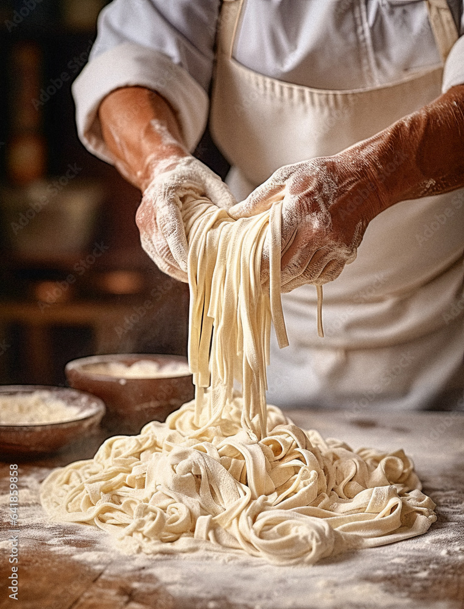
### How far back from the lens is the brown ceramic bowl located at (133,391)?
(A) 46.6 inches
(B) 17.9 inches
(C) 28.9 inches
(A)

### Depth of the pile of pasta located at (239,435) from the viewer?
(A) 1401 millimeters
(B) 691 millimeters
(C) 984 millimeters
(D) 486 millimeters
(C)

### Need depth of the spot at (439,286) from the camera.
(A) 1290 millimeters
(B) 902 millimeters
(A)

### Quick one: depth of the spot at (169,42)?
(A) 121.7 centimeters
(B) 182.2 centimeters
(A)

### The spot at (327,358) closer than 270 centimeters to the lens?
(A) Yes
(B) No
(A)

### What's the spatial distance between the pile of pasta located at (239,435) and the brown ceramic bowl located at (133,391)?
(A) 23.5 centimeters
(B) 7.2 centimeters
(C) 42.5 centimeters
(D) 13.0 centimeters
(A)

